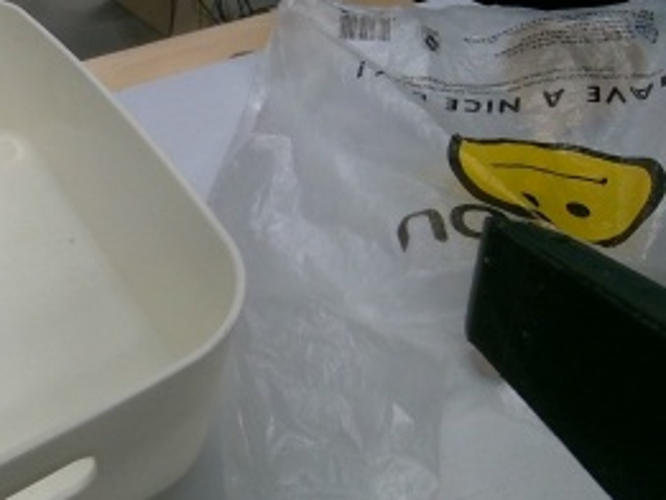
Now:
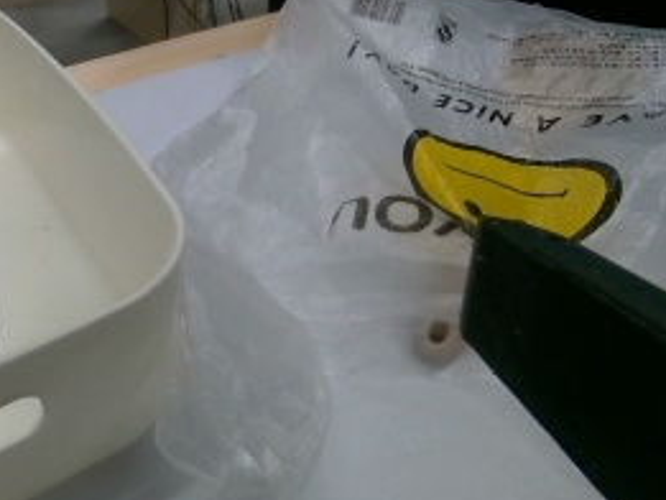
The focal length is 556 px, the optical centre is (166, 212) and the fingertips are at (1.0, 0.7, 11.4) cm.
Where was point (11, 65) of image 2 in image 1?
[35, 67]
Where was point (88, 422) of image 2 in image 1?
[138, 470]
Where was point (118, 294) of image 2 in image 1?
[165, 336]
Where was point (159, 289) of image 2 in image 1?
[221, 344]
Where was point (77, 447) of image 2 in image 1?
[125, 493]
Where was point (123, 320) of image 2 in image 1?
[186, 376]
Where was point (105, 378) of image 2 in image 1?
[161, 430]
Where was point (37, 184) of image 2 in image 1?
[59, 192]
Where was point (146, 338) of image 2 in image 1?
[206, 386]
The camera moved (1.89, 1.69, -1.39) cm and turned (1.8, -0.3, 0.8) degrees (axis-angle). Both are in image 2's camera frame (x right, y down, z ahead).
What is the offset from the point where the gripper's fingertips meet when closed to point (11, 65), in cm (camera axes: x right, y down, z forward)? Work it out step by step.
Same point in image 1: (35, 67)
Lens distortion: small
Without the rotation = (35, 67) rotated by (-1.8, 0.3, -0.8) degrees = (37, 87)
Parallax in x = 37 - 11 = 26 px
Pixels from centre = 37 - 166 = -129 px
Depth = (focal length * move right - pixels from centre * move ahead) / parallax = (556 * 1.89 - (-129) * (-1.39)) / 26 = (1050.84 - 179.31) / 26 = 871.53 / 26 = 33.5 cm
Right of the camera = (x - centre x) * depth / focal length = (11 - 166) * 33.5 / 556 = -9.3 cm
Down from the camera = (y - centre y) * depth / focal length = (65 - 212) * 33.5 / 556 = -8.9 cm
Offset = (right, down, depth) - fingertips = (-9.3, -8.9, 33.5) - (1.0, 0.7, 11.4) = (-10.3, -9.6, 22.1) cm
If I closed now, would that point be between the fingertips? no
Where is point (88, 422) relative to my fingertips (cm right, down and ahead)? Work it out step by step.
Same point in image 1: (138, 470)
Lens distortion: small
Without the rotation = (138, 470) rotated by (-1.8, 0.3, -0.8) degrees = (144, 492)
Parallax in y = 492 - 422 = 70 px
Pixels from centre = 492 - 212 = 280 px
Depth = (focal length * move down - pixels from centre * move ahead) / parallax = (556 * 1.69 - 280 * (-1.39)) / 70 = (939.64 - (-389.2)) / 70 = 1328.84 / 70 = 19.0 cm
Right of the camera = (x - centre x) * depth / focal length = (88 - 166) * 19.0 / 556 = -2.7 cm
Down from the camera = (y - centre y) * depth / focal length = (422 - 212) * 19.0 / 556 = 7.2 cm
Offset = (right, down, depth) - fingertips = (-2.7, 7.2, 19.0) - (1.0, 0.7, 11.4) = (-3.7, 6.5, 7.6) cm
If I closed now, would that point be between the fingertips? no
